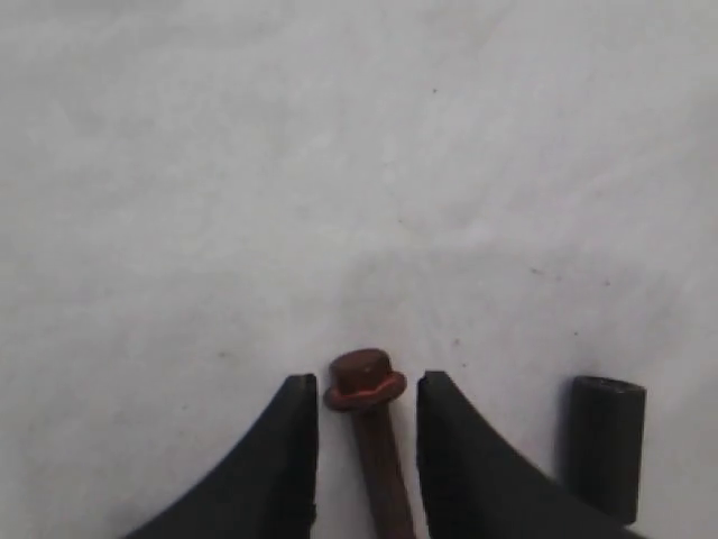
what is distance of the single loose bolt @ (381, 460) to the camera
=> Roughly 13.7cm
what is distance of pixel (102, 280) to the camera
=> Roughly 13.1cm
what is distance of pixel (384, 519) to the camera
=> Roughly 13.8cm
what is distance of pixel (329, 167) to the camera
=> Roughly 14.2cm
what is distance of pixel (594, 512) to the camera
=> Roughly 7.0cm
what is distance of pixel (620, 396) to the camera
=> Roughly 14.2cm
